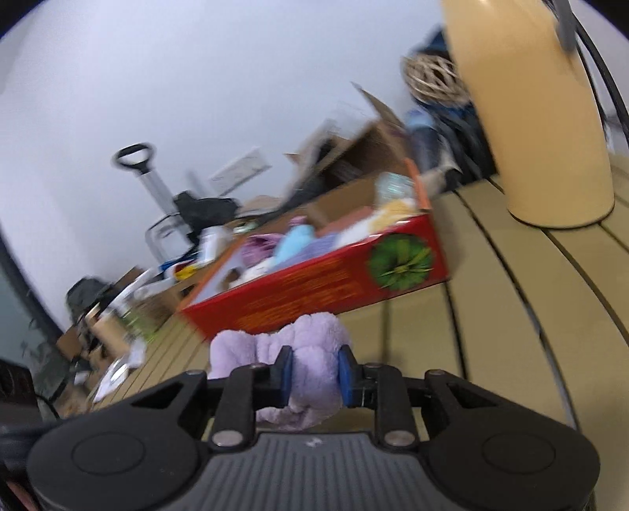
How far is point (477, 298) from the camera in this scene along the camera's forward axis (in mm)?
204

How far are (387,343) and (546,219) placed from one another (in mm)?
194

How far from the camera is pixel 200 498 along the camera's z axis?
0.037 meters

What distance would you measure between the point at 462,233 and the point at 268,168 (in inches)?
34.51

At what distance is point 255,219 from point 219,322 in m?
0.399

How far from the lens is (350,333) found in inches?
10.15

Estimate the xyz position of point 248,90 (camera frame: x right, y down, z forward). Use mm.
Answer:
(-238, -685, 854)

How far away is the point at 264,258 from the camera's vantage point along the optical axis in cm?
46.8

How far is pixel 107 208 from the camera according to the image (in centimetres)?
124.1

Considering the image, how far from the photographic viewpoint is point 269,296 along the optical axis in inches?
11.63

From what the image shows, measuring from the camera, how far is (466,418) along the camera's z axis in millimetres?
57

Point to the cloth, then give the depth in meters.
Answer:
(310, 353), 0.129 meters

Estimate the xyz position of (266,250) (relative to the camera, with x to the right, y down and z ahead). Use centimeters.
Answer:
(-8.0, -5.6, 47.6)

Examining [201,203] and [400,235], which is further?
[201,203]

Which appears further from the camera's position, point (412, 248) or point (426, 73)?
point (426, 73)

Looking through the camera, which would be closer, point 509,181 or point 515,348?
point 515,348

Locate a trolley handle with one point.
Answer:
[133,157]

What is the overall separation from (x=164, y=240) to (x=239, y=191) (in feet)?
1.642

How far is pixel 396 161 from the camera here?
54.0cm
